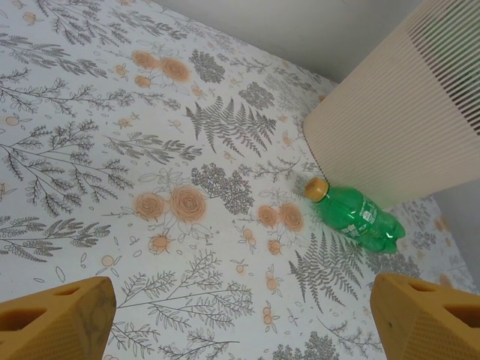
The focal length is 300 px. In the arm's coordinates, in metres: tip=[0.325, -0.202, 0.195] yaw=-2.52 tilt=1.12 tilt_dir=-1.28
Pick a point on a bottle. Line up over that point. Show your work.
Bottle: at (343, 208)
Going straight down, the gripper lands at: (113, 338)
Offset right in the picture: about 0.245 m
Offset up in the picture: about 0.157 m
Picture right, in the arm's axes = (cos(yaw), sin(yaw)) = (cos(-2.52), sin(-2.52)) = (-0.813, -0.582)
Picture up, in the arm's axes = (-sin(yaw), cos(yaw)) = (0.582, -0.813)
Move = offset right * picture right + offset up * picture up = 0.245 * (-0.813, -0.582) + 0.157 * (0.582, -0.813) = (-0.108, -0.270) m
New position = tip + move = (0.325, -0.202) + (-0.108, -0.270) = (0.217, -0.472) m
Length of the move = sqrt((-0.108)^2 + (-0.270)^2) = 0.291 m
Already lined up (within 0.02 m)? 0.291 >= 0.02, so no
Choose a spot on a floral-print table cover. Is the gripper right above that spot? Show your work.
Floral-print table cover: at (157, 164)
Going straight down, the gripper lands at: (113, 338)
Offset right in the picture: about 0.010 m
Offset up in the picture: about 0.166 m
Picture right, in the arm's axes = (cos(yaw), sin(yaw)) = (cos(-2.52), sin(-2.52)) = (-0.813, -0.582)
Picture up, in the arm's axes = (-sin(yaw), cos(yaw)) = (0.582, -0.813)
Move = offset right * picture right + offset up * picture up = 0.010 * (-0.813, -0.582) + 0.166 * (0.582, -0.813) = (0.088, -0.141) m
New position = tip + move = (0.325, -0.202) + (0.088, -0.141) = (0.413, -0.343) m
Length of the move = sqrt(0.088^2 + (-0.141)^2) = 0.166 m
Lined up (within 0.02 m)? 0.166 >= 0.02, so no
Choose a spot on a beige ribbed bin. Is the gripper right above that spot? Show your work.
Beige ribbed bin: at (392, 135)
Going straight down, the gripper lands at: (113, 338)
Offset right in the picture: about 0.265 m
Offset up in the picture: about 0.229 m
Picture right, in the arm's axes = (cos(yaw), sin(yaw)) = (cos(-2.52), sin(-2.52)) = (-0.813, -0.582)
Picture up, in the arm's axes = (-sin(yaw), cos(yaw)) = (0.582, -0.813)
Move = offset right * picture right + offset up * picture up = 0.265 * (-0.813, -0.582) + 0.229 * (0.582, -0.813) = (-0.082, -0.340) m
New position = tip + move = (0.325, -0.202) + (-0.082, -0.340) = (0.243, -0.542) m
Length of the move = sqrt((-0.082)^2 + (-0.340)^2) = 0.350 m
Lined up (within 0.02 m)? 0.350 >= 0.02, so no
